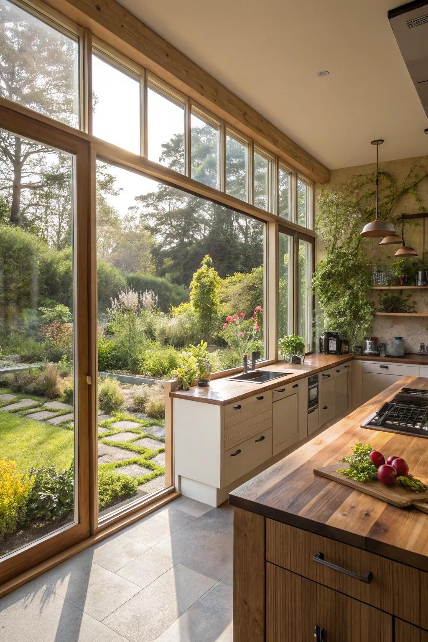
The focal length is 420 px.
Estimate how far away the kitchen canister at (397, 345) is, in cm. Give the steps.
Edges: (396, 336), (396, 357)
Actual span ~ 27.0 cm
Span in the image = 357 - 336 = 21 px
Distance from the camera = focal length * actual span / span in the image = 420 * 27.0 / 21 = 540.0 cm
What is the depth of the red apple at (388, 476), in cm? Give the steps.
Edges: (387, 464), (387, 486)
Actual span ~ 7.4 cm
Span in the image = 486 - 464 = 22 px
Distance from the camera = focal length * actual span / span in the image = 420 * 7.4 / 22 = 141.3 cm
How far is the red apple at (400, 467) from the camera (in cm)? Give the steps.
Edges: (395, 458), (406, 476)
Actual span ~ 7.3 cm
Span in the image = sqrt((406 - 395)**2 + (476 - 458)**2) = 21 px
Distance from the camera = focal length * actual span / span in the image = 420 * 7.3 / 21 = 146.0 cm
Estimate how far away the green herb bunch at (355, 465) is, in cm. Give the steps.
Edges: (360, 442), (360, 482)
Actual span ~ 14.0 cm
Span in the image = 482 - 442 = 40 px
Distance from the camera = focal length * actual span / span in the image = 420 * 14.0 / 40 = 147.0 cm
